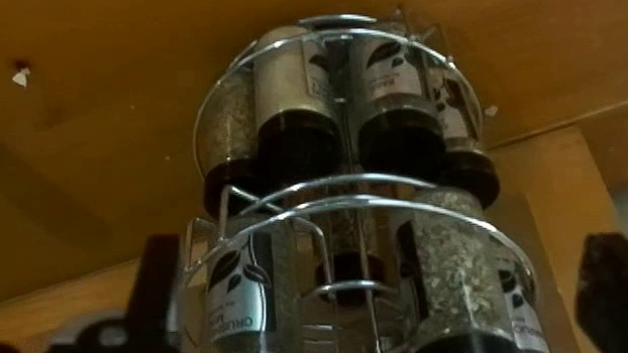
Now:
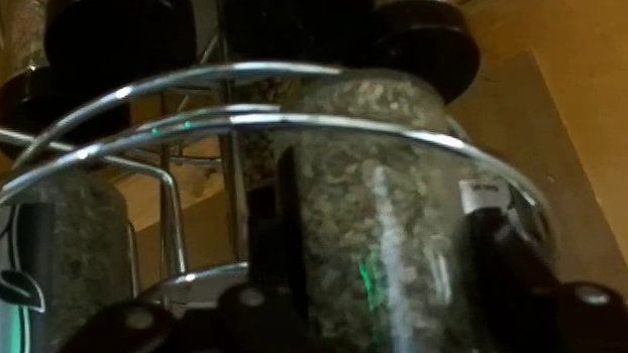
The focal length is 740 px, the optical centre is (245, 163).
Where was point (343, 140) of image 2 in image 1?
[439, 219]
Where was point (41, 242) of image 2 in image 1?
[267, 253]
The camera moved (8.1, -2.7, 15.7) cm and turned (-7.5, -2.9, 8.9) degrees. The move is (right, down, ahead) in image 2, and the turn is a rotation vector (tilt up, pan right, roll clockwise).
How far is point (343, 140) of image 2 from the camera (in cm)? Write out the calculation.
In image 1: (439, 219)
Lens distortion: small
With the camera's turn undone = (439, 219) rotated by (7.5, 2.9, -8.9) degrees = (479, 88)
Disparity in x = 479 − 343 = 136 px
Pixels from centre = 479 − 245 = 234 px
Depth = (focal length × move right − pixels from centre × move ahead) / disparity = (740 × 8.1 − 234 × 15.7) / 136 = (5994 − 3673.8) / 136 = 2320.2 / 136 = 17.1 cm
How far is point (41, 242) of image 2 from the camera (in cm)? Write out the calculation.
In image 1: (267, 253)
Lens distortion: small
With the camera's turn undone = (267, 253) rotated by (7.5, 2.9, -8.9) degrees = (310, 149)
Disparity in x = 310 − 41 = 269 px
Pixels from centre = 310 − 245 = 65 px
Depth = (focal length × move right − pixels from centre × move ahead) / disparity = (740 × 8.1 − 65 × 15.7) / 269 = (5994 − 1020.5) / 269 = 4973.5 / 269 = 18.5 cm
